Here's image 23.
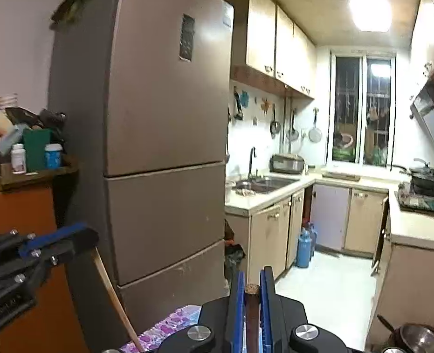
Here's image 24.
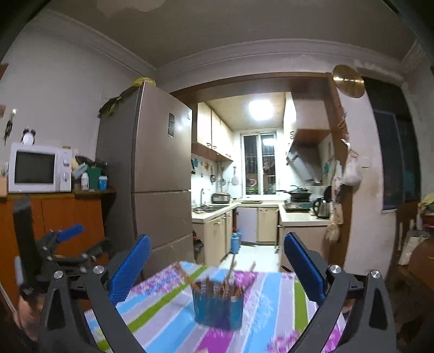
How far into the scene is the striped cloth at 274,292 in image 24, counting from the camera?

About 0.51 metres.

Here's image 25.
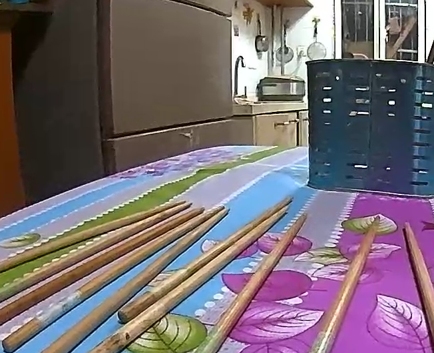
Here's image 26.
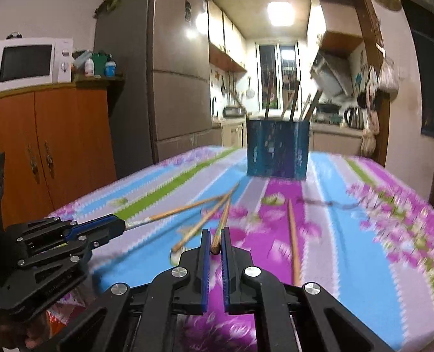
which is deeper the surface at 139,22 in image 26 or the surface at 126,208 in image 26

Looks like the surface at 139,22 in image 26.

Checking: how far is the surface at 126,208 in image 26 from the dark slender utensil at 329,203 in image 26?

They're about 0.36 metres apart.

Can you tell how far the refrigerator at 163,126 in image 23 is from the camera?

The depth is 0.91 metres.

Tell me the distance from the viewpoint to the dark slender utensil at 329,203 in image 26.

About 0.30 metres from the camera.

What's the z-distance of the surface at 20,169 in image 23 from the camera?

Roughly 0.74 metres from the viewpoint.

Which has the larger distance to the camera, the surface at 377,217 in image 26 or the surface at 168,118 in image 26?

That would be the surface at 168,118 in image 26.

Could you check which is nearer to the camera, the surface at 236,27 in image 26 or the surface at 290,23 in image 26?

The surface at 290,23 in image 26, by the look of it.

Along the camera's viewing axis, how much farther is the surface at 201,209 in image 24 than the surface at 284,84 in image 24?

Close to 1.09 metres.

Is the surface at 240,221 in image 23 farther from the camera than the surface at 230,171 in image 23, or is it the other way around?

The surface at 230,171 in image 23 sits farther back.

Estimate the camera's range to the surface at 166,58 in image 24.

The camera is 1.39 metres from the surface at 166,58 in image 24.

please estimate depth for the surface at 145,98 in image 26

Somewhere near 0.85 metres.

